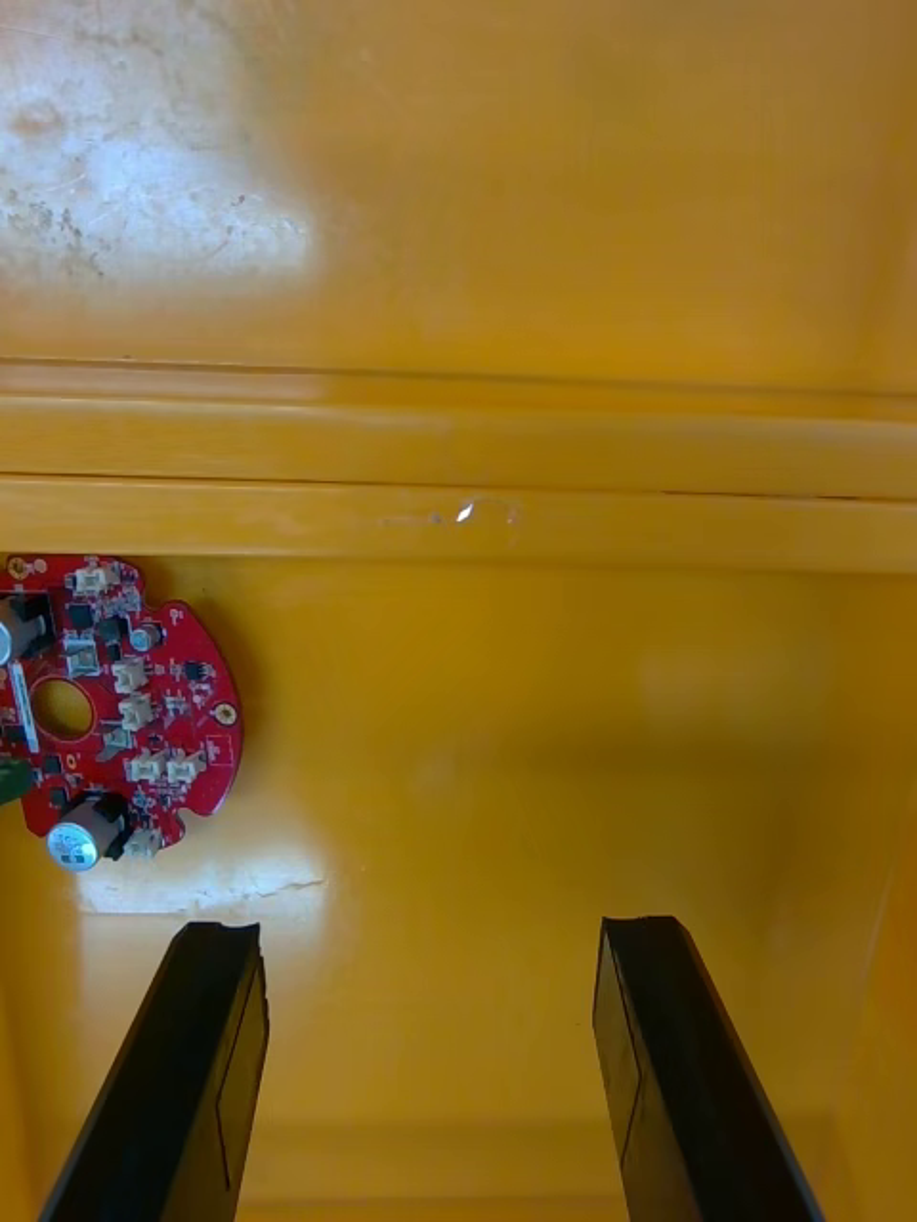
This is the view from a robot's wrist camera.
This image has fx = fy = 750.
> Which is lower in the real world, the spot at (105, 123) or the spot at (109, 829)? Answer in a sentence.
The spot at (105, 123) is lower.
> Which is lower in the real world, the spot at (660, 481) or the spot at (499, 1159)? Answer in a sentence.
It's the spot at (499, 1159).
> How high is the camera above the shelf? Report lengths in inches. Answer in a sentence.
The camera is at 8 inches.
